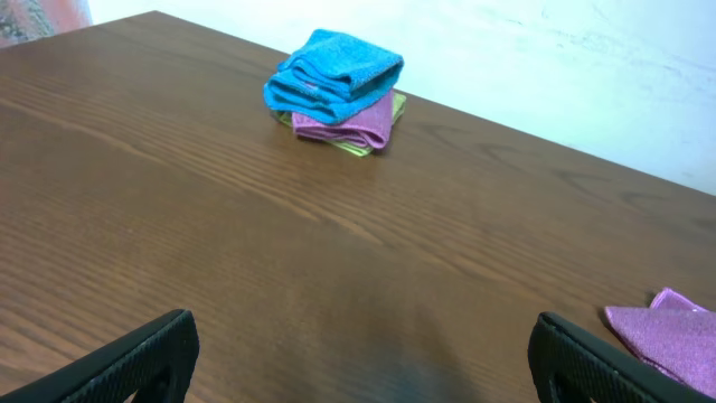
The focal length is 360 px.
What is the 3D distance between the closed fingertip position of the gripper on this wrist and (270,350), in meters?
0.163

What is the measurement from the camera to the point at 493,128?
1.865ft

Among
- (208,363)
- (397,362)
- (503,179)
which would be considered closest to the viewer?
(208,363)

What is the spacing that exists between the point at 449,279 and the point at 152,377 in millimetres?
267

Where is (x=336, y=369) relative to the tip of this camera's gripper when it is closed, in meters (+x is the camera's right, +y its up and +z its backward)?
(-0.015, -0.075, -0.139)

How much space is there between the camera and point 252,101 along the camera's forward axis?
47.1 centimetres

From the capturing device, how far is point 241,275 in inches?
10.71

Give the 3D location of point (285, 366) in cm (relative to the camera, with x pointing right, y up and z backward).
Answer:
(-4.7, -10.4, -22.9)

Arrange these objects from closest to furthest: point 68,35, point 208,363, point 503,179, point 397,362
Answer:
point 208,363 < point 397,362 < point 503,179 < point 68,35

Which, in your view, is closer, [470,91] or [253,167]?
[253,167]

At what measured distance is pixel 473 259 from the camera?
0.340 meters

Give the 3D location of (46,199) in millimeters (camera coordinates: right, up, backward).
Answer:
(-250, 2, -285)

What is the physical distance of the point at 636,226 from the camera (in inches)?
17.48

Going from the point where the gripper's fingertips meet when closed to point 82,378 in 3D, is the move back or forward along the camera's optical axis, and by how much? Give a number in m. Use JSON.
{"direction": "back", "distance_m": 0.035}

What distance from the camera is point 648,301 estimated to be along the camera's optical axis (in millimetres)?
347

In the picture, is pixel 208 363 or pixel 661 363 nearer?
pixel 208 363

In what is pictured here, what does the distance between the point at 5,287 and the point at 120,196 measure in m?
0.098

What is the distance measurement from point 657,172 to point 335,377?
0.625 metres

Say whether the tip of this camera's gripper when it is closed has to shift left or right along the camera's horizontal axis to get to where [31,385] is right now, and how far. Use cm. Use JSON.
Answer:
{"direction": "left", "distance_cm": 5.2}

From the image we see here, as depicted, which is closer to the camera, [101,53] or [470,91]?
[101,53]

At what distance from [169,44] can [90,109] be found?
0.216m

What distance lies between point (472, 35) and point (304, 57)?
0.303 metres

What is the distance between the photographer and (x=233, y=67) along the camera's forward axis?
0.532m

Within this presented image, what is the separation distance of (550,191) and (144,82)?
0.530m

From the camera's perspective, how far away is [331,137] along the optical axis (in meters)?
0.405

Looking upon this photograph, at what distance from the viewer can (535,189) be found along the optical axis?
0.456 metres

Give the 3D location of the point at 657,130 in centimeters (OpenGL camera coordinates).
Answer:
(45.3, 11.0, -54.8)
